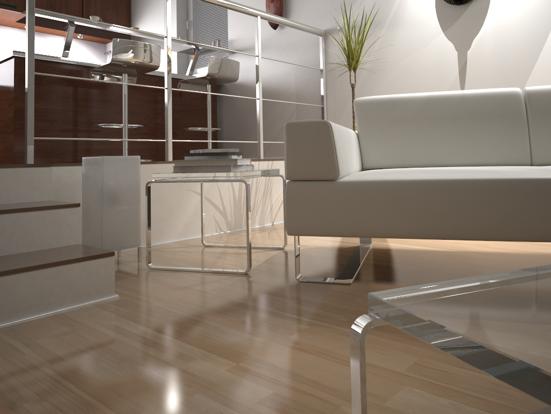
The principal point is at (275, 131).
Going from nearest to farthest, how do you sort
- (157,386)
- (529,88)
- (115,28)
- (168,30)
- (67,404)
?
(67,404) < (157,386) < (529,88) < (168,30) < (115,28)

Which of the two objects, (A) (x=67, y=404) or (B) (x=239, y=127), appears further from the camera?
(B) (x=239, y=127)

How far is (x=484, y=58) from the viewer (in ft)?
9.90

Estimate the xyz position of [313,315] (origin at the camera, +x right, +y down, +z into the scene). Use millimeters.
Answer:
(110, 525, 1346)

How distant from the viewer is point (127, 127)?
11.3ft

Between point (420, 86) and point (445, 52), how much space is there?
0.92ft

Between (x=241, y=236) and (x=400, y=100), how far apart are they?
4.05 feet

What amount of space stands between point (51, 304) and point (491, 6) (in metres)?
2.90

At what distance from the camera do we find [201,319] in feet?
4.38

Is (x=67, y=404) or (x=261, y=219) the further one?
(x=261, y=219)

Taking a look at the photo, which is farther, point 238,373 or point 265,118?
point 265,118

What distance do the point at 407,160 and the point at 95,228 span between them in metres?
1.39

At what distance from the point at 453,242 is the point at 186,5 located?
4.06 metres

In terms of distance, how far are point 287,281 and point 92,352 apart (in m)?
0.77

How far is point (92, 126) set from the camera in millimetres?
3671

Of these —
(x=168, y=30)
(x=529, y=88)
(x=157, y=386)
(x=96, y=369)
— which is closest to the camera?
(x=157, y=386)

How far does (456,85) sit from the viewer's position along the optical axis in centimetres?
313

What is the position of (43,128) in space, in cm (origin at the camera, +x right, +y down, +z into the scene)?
(-167, -2, 340)

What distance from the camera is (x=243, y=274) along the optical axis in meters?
1.85

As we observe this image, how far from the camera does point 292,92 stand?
4.09 m

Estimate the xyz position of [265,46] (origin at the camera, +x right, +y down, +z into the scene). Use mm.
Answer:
(-91, -777, 4321)

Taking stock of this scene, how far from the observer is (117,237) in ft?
6.75

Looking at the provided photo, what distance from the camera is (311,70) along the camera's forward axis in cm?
395
